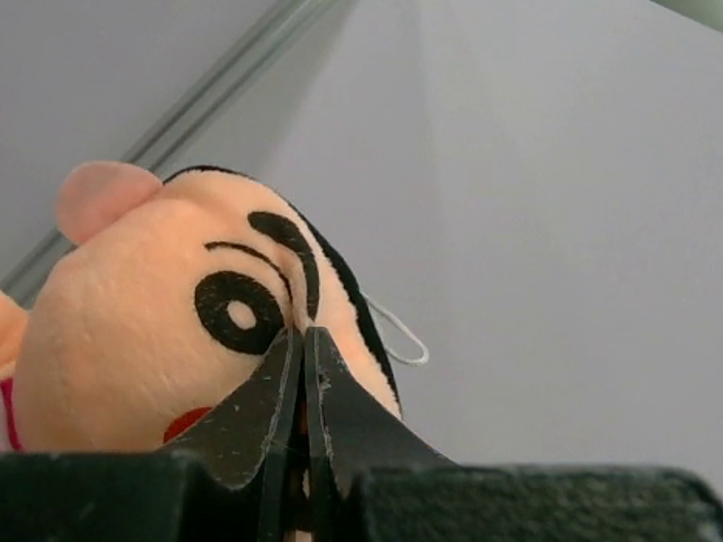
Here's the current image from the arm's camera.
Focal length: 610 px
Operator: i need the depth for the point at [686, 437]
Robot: around 420 millimeters
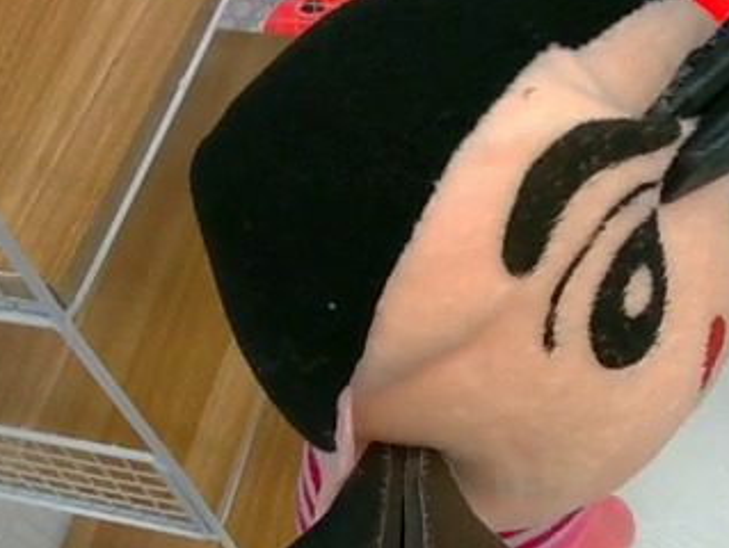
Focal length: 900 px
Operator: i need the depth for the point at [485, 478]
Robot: around 136 millimeters
